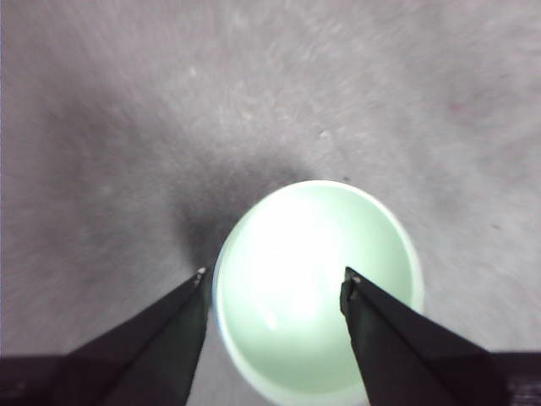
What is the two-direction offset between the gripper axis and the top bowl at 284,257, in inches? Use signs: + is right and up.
(0.2, -2.9)
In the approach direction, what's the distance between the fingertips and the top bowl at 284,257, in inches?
6.0
